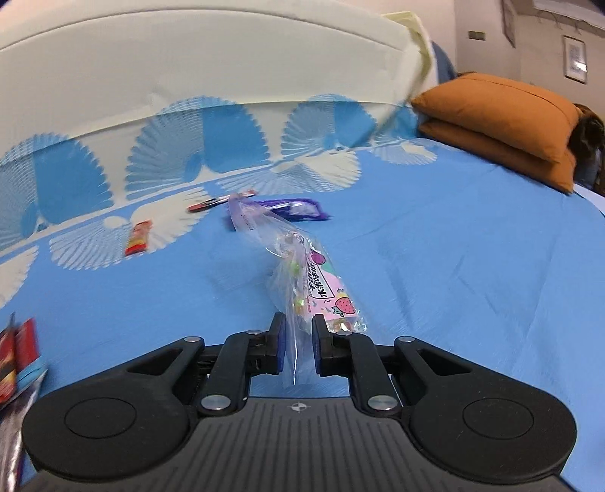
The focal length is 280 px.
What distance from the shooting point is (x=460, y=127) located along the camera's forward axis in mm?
698

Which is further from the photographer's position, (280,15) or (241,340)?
(280,15)

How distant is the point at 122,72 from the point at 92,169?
16.6cm

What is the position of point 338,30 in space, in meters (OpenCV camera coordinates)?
(0.092, -0.554, 0.536)

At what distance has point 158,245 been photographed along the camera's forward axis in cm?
30.1

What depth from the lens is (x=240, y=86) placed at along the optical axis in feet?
1.470

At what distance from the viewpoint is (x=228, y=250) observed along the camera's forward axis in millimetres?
290

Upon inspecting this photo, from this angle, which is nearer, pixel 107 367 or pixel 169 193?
pixel 107 367

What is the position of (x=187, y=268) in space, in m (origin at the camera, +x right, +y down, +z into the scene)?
(-0.112, 0.015, 0.264)

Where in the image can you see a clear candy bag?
(333, 299)

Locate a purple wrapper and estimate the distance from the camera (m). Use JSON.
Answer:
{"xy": [299, 208], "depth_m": 0.342}

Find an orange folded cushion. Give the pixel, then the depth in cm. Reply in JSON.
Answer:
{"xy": [499, 121], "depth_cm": 56.6}

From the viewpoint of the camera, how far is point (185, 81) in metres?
0.388

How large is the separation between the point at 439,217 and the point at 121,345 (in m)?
0.384

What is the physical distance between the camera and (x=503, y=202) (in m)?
0.399

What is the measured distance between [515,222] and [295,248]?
37.3 centimetres

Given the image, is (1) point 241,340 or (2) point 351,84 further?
(2) point 351,84

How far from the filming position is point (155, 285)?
24.2 centimetres

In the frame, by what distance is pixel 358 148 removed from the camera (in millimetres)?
607

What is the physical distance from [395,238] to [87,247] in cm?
39.1
